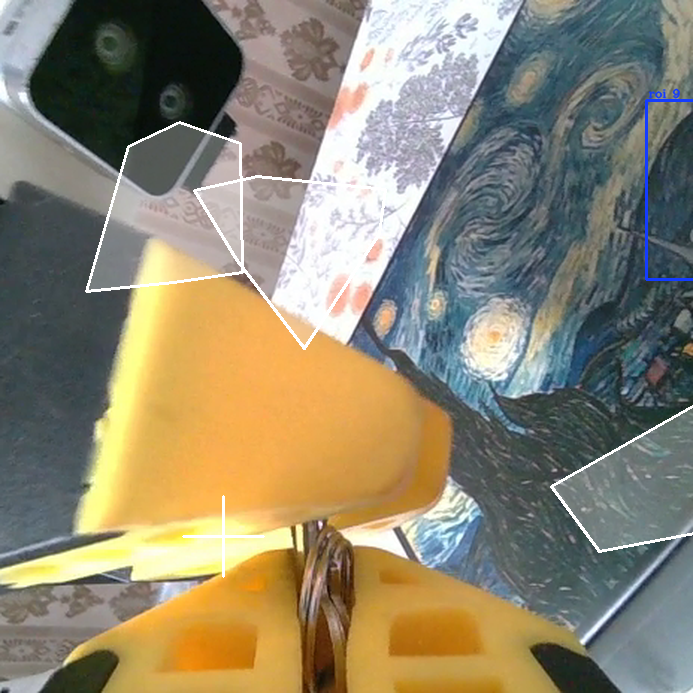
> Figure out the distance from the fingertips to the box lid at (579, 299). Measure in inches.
5.1 in.
